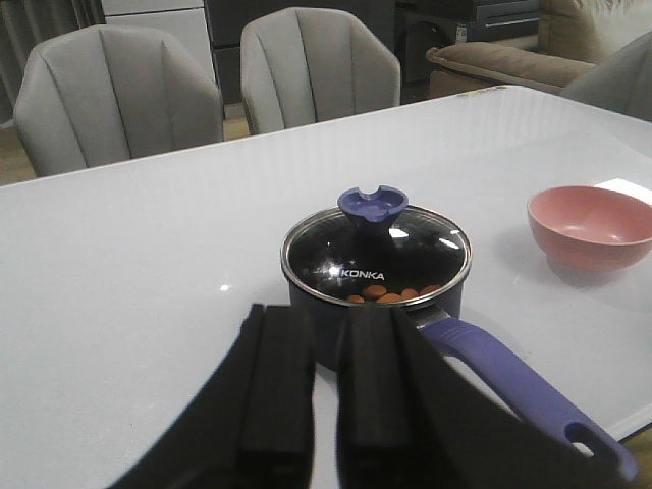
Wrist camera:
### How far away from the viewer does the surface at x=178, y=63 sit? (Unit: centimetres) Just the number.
122.4

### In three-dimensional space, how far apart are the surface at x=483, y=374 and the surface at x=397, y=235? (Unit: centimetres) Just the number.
16.2

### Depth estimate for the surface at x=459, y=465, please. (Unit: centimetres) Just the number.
6.3

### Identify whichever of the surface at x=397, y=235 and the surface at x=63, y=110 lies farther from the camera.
surface at x=63, y=110

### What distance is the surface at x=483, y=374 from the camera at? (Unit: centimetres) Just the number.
31.6

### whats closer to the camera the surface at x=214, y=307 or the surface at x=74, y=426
surface at x=74, y=426

